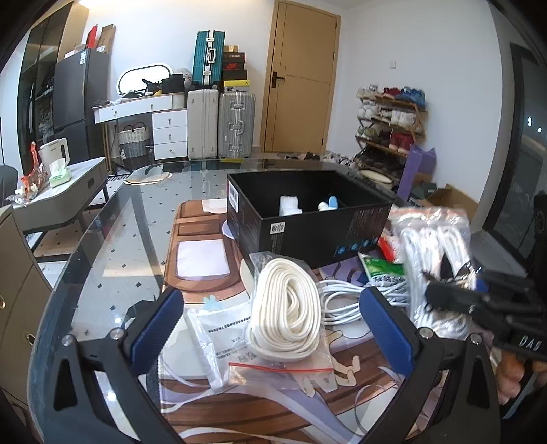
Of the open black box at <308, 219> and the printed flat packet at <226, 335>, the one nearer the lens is the printed flat packet.
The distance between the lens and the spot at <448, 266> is 4.4 in.
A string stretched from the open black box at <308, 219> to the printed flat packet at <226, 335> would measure 4.6 in.
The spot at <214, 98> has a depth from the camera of 64.3 in.
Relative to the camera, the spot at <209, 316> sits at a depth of 5.7 in.
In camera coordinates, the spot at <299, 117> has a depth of 96.0 in.
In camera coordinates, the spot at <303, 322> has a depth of 5.7 in.
